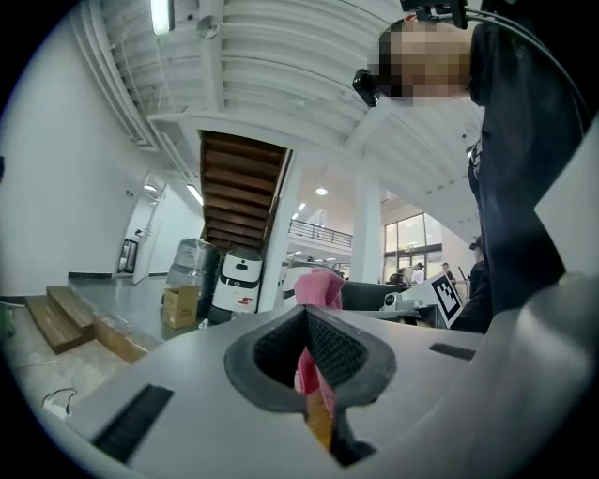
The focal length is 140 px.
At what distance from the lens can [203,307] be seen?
1735 mm

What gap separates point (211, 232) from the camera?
9.285 feet

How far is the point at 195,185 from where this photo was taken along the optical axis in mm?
2765

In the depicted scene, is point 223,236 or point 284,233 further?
point 223,236

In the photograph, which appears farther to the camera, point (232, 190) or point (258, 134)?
point (232, 190)

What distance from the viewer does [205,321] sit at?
4.438 ft

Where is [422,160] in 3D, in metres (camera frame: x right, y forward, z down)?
(1.787, 1.509, -1.154)

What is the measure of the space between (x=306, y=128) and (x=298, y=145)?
0.791 feet

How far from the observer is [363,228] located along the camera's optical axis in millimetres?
1512

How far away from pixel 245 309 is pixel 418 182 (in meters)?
3.29

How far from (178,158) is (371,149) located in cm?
316.6

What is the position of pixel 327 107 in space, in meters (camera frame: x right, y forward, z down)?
(0.306, 1.233, -1.491)

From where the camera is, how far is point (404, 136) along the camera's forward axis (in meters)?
1.30

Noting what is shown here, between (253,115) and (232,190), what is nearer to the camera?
(253,115)

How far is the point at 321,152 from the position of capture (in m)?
1.64

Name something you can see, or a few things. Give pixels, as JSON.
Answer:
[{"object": "cloth", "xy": [318, 285]}]

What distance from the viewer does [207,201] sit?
2.31m

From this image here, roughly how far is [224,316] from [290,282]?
3.283 feet
